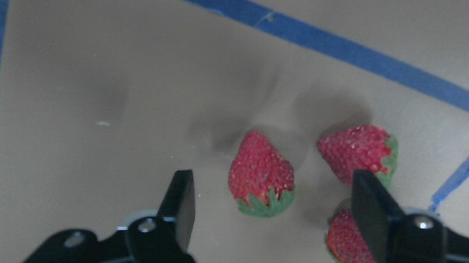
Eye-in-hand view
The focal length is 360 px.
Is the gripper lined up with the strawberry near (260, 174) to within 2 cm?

Yes

